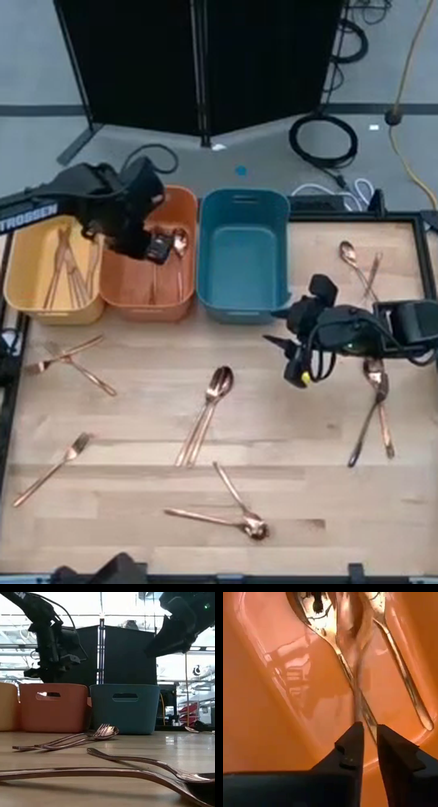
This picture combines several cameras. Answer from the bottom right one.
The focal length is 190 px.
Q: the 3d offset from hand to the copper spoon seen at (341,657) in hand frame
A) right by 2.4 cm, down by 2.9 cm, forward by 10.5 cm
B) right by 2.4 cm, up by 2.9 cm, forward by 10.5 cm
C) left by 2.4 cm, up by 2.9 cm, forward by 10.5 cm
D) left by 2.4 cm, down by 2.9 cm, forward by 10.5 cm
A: C)
